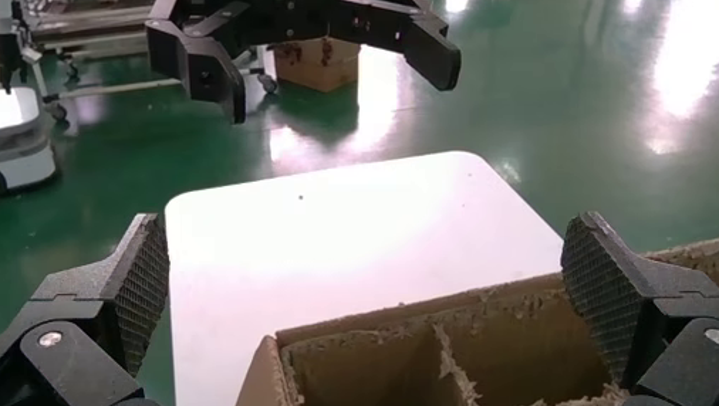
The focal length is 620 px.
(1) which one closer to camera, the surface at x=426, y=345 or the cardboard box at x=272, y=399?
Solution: That's the cardboard box at x=272, y=399.
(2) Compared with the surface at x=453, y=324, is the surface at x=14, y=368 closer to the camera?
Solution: yes
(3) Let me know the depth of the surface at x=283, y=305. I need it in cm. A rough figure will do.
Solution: About 80 cm from the camera.
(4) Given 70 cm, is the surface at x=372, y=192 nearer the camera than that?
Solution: no
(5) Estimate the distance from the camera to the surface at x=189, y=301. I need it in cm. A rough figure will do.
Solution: The depth is 80 cm.
